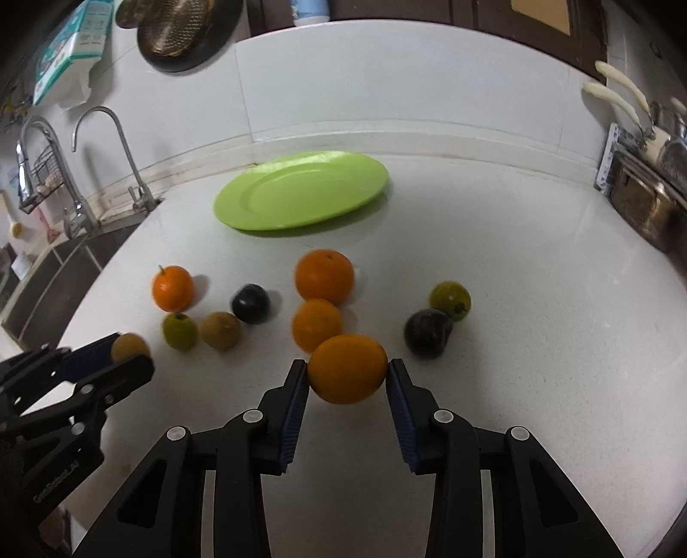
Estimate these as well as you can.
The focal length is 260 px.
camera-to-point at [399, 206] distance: 10.9 inches.
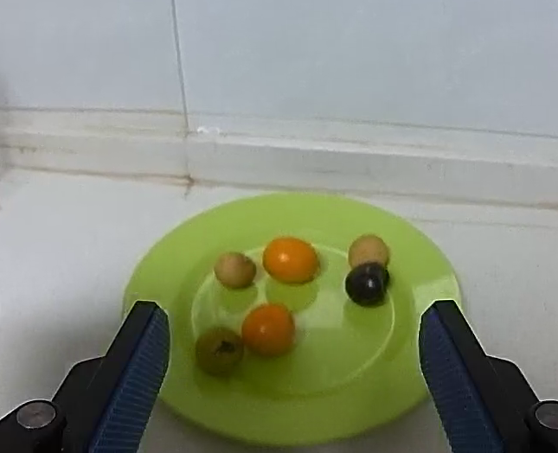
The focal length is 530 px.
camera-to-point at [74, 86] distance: 18.1 inches.
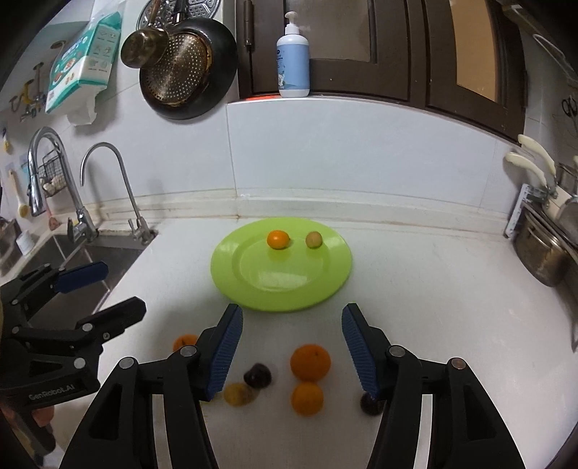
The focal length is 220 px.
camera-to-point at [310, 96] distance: 13.8 inches.
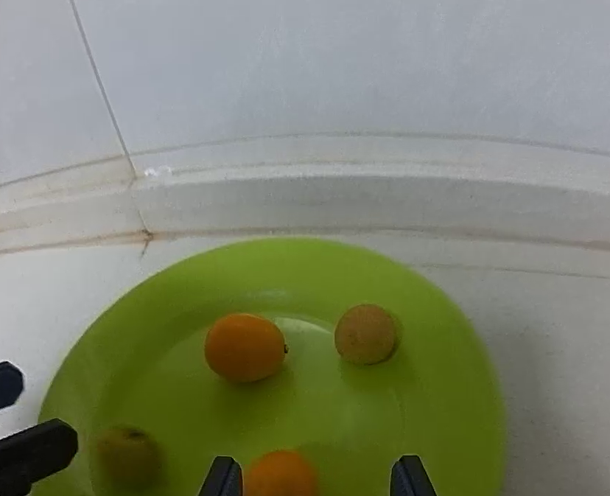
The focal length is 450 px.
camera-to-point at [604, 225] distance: 9.7 inches.
